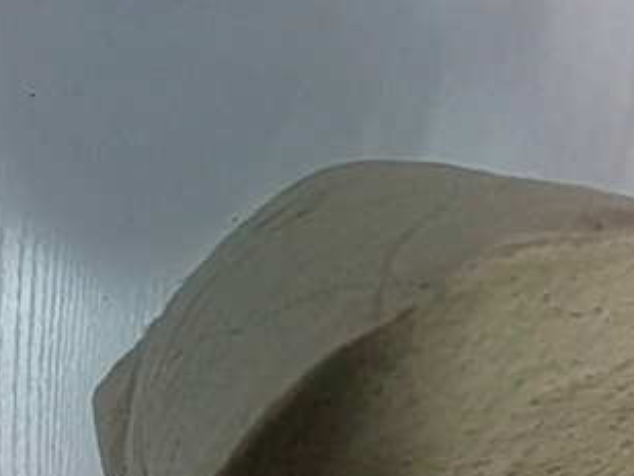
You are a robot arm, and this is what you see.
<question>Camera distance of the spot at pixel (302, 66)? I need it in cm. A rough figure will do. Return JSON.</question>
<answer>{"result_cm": 24}</answer>
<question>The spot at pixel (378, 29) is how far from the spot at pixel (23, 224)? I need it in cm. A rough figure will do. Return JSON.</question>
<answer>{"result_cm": 15}</answer>
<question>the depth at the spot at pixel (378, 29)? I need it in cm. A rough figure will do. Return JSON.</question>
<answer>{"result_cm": 25}</answer>
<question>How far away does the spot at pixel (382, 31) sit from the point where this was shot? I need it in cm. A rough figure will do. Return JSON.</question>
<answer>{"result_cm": 26}</answer>
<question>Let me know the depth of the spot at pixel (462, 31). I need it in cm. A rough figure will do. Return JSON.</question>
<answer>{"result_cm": 28}</answer>
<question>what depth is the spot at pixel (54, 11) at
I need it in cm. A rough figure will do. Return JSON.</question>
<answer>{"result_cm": 19}</answer>
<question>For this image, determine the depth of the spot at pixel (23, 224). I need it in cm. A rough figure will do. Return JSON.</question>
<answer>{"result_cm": 21}</answer>
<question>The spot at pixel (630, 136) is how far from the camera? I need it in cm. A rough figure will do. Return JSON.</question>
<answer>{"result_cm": 36}</answer>
